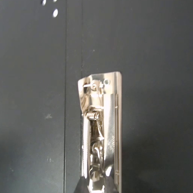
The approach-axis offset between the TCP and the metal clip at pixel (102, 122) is 2.3 cm.
